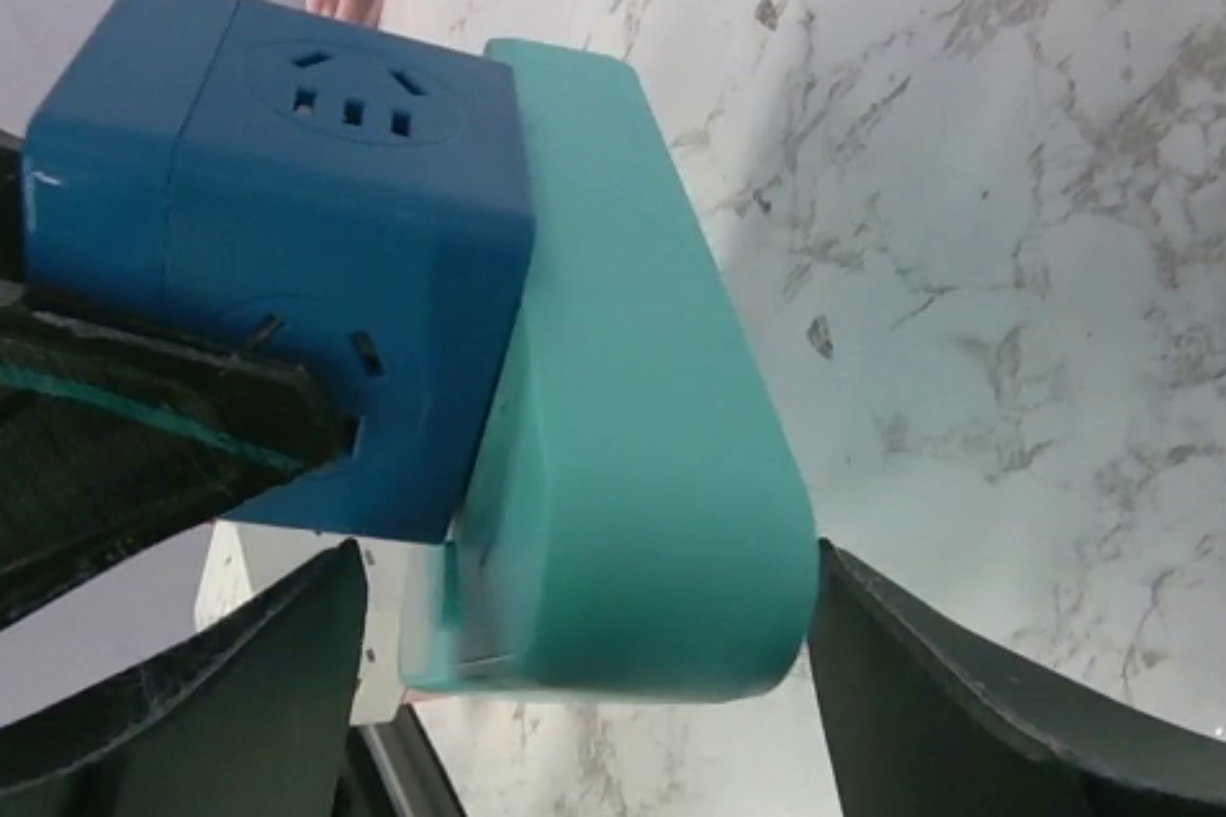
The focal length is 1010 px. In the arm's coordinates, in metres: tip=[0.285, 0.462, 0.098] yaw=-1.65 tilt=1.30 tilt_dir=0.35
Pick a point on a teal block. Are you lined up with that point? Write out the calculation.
Teal block: at (633, 553)
Going straight down, the gripper lands at: (583, 568)
Error right in the image ~ 0.037 m
Error up in the image ~ -0.001 m
Image right, in the arm's axes = (cos(yaw), sin(yaw)) = (cos(-1.65), sin(-1.65)) = (-0.079, -0.997)
Image up, in the arm's axes = (-sin(yaw), cos(yaw)) = (0.997, -0.079)
Move = error right * image right + error up * image up = 0.037 * (-0.079, -0.997) + (-0.001) * (0.997, -0.079) = (-0.004, -0.037) m
New position = tip + move = (0.285, 0.462) + (-0.004, -0.037) = (0.281, 0.425) m
Distance to move = sqrt((-0.004)**2 + (-0.037)**2) = 0.037 m
Lined up (within 0.02 m)? 0.037 >= 0.02, so no
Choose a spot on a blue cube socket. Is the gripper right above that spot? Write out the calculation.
Blue cube socket: at (250, 168)
Going straight down, the gripper lands at: (583, 568)
Error right in the image ~ 0.014 m (measured in the arm's xy plane; from this camera angle, the point appears left of the landing spot)
Error up in the image ~ 0.043 m
Image right, in the arm's axes = (cos(yaw), sin(yaw)) = (cos(-1.65), sin(-1.65)) = (-0.079, -0.997)
Image up, in the arm's axes = (-sin(yaw), cos(yaw)) = (0.997, -0.079)
Move = error right * image right + error up * image up = 0.014 * (-0.079, -0.997) + 0.043 * (0.997, -0.079) = (0.042, -0.017) m
New position = tip + move = (0.285, 0.462) + (0.042, -0.017) = (0.327, 0.445) m
Distance to move = sqrt(0.042**2 + (-0.017)**2) = 0.045 m
Lined up (within 0.02 m)? 0.045 >= 0.02, so no
